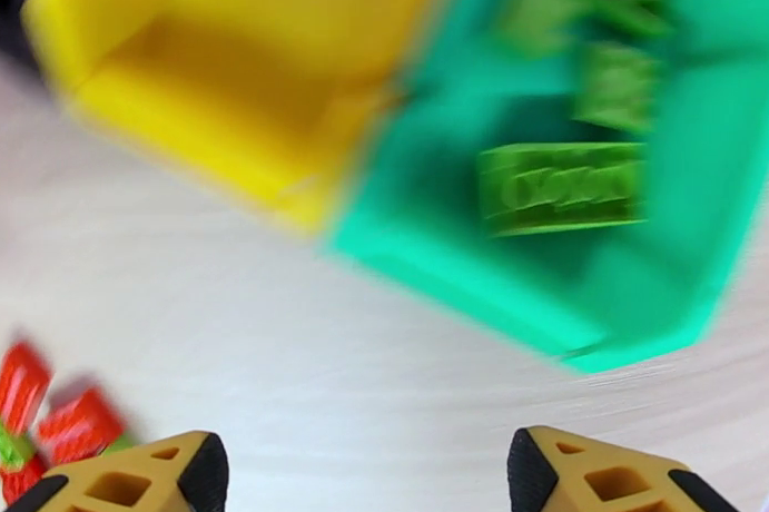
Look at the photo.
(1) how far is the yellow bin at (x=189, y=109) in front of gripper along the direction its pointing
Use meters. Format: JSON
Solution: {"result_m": 0.10}
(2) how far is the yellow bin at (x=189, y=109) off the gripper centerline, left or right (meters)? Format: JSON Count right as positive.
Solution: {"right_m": -0.06}
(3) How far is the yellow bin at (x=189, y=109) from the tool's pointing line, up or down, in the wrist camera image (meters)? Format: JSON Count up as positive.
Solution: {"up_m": 0.05}
